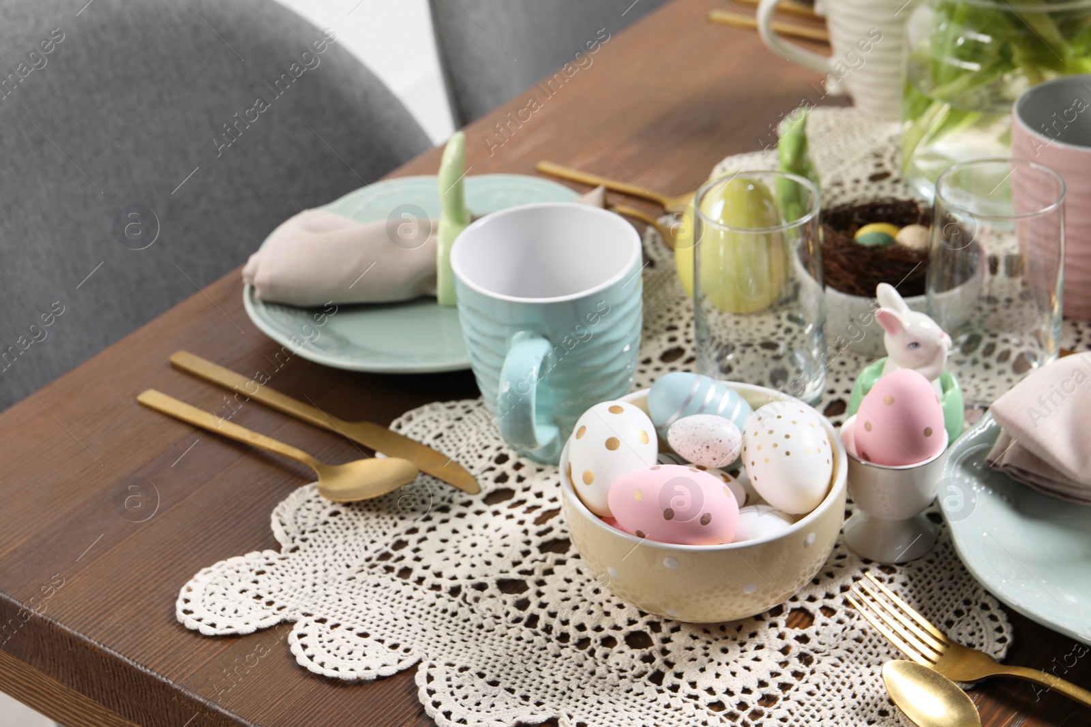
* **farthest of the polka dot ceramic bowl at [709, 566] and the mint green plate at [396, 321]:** The mint green plate.
